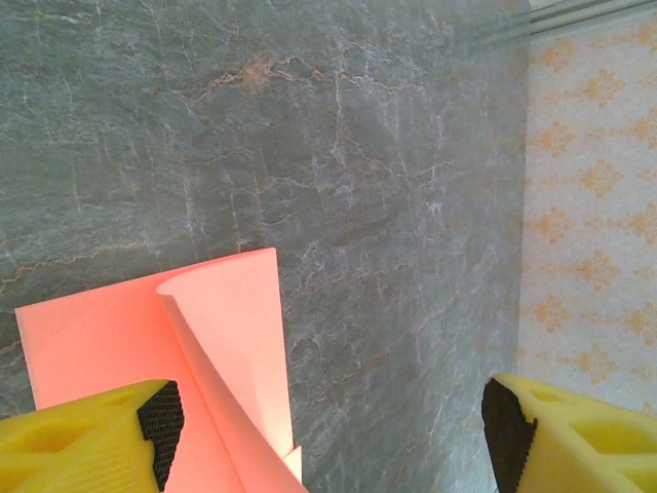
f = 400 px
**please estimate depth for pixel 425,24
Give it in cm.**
About 30.9 cm.

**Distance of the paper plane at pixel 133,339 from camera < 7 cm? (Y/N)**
N

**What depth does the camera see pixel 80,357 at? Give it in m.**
Depth: 0.117 m.

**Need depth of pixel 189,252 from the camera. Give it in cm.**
Around 14.8 cm.

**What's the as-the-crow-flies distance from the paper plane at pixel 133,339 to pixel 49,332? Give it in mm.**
I get 25 mm.

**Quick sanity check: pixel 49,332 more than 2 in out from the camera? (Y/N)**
Y

